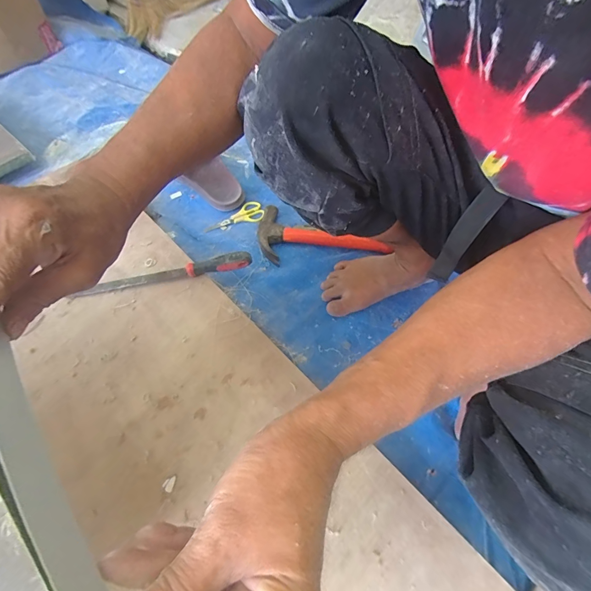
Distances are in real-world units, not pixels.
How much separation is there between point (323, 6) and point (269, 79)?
8.4 cm

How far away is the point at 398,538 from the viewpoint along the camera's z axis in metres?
0.403

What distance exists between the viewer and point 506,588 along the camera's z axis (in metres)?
0.376

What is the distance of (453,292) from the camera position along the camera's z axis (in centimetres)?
24.7

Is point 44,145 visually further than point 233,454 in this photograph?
Yes

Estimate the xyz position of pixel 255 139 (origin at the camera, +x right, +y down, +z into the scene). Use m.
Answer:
(-0.034, -0.133, 0.291)

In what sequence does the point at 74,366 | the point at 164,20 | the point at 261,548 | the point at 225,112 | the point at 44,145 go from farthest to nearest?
the point at 164,20 → the point at 44,145 → the point at 74,366 → the point at 225,112 → the point at 261,548

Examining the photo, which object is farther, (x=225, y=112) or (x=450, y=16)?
(x=225, y=112)

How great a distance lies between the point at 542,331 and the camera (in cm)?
21.7

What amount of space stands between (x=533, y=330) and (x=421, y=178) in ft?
0.517

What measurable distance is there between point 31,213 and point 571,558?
1.110 feet

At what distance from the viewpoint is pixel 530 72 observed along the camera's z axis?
0.679ft

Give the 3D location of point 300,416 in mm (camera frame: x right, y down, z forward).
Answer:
(3, 68, 192)

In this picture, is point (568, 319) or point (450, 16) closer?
point (568, 319)

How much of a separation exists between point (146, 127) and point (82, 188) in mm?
77

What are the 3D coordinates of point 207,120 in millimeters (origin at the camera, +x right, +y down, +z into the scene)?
(-78, -155, 303)

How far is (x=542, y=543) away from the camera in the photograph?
0.593ft

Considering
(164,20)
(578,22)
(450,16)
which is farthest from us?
(164,20)

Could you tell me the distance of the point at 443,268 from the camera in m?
0.391

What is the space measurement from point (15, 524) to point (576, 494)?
0.861 feet

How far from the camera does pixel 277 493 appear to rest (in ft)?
0.536

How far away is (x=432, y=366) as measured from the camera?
211 mm

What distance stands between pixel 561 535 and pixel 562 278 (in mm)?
152
